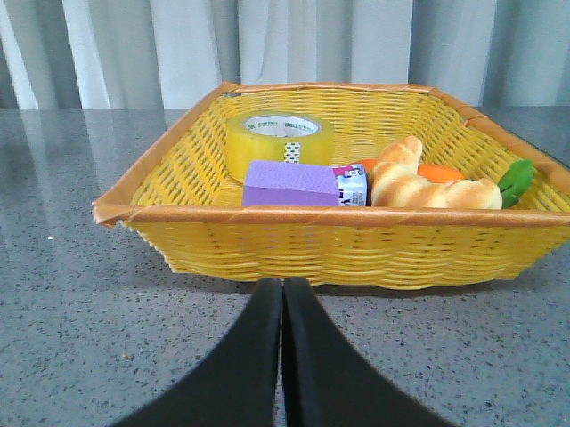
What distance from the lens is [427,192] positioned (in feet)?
0.99

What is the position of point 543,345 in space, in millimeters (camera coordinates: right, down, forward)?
(151, 82, 255)

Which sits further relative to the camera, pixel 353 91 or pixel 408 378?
pixel 353 91

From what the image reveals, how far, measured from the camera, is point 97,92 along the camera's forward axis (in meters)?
0.73

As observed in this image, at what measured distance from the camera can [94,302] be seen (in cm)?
28.6

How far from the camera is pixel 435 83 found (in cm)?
73.4

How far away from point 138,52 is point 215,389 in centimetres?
73.9

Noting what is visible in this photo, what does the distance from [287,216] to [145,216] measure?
7.3 centimetres

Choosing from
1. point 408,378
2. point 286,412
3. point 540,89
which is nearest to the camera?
point 286,412

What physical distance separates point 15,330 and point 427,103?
474 mm

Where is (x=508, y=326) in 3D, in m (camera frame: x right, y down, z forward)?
(0.137, 0.075, 0.268)

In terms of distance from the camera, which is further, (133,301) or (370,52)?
(370,52)

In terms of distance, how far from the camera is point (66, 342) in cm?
25.6

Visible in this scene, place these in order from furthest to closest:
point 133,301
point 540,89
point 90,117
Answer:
point 540,89 → point 90,117 → point 133,301

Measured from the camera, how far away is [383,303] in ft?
0.93

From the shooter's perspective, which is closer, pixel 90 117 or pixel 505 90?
pixel 90 117

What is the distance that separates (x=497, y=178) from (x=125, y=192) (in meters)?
0.28

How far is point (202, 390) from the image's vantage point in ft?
0.21

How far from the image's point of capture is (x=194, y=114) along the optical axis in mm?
440

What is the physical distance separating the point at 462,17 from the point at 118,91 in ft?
1.84

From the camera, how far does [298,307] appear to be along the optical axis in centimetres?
9.4

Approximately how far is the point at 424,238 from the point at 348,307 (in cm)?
6.7

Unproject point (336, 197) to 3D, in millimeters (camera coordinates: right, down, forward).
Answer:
(33, -3, 264)
